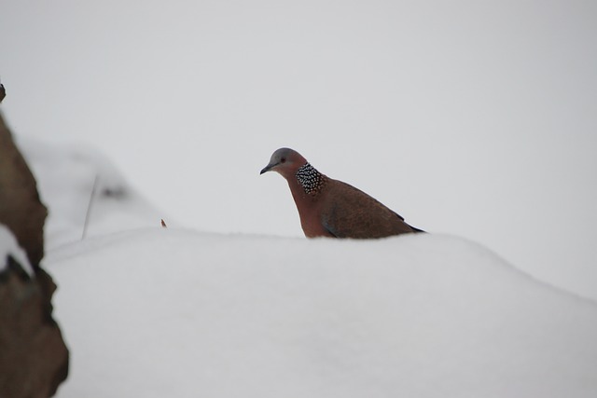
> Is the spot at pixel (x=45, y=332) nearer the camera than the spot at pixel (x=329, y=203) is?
yep
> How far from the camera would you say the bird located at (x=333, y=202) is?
94.6 cm
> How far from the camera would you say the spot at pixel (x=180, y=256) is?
54.0 cm
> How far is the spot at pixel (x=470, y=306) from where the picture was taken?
53.1 cm
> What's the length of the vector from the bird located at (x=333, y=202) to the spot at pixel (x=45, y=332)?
55.7 cm
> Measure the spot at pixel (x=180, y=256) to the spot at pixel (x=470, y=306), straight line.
25.3 cm
